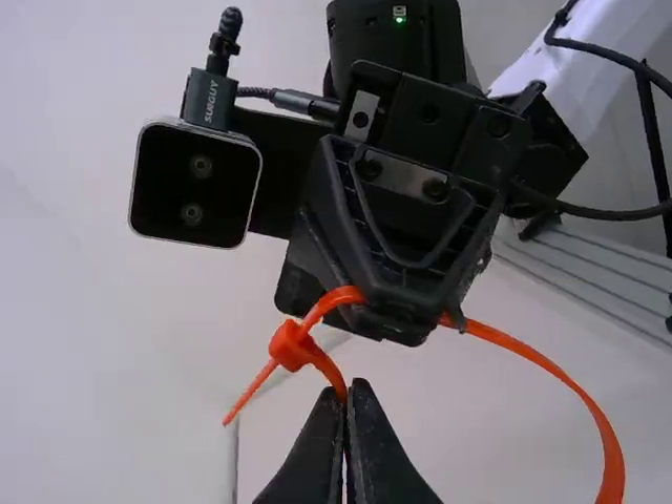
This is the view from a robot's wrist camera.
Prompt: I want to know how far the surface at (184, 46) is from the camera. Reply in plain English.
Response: The depth is 71.3 cm.

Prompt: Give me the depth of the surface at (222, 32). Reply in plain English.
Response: It's about 14.0 cm away.

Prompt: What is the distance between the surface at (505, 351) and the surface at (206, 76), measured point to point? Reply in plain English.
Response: Around 65.7 cm.

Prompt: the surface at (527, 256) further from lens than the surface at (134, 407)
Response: Yes.

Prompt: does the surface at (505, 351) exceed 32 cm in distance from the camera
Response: Yes.

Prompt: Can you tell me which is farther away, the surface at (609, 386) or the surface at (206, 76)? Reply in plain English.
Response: The surface at (609, 386), by depth.

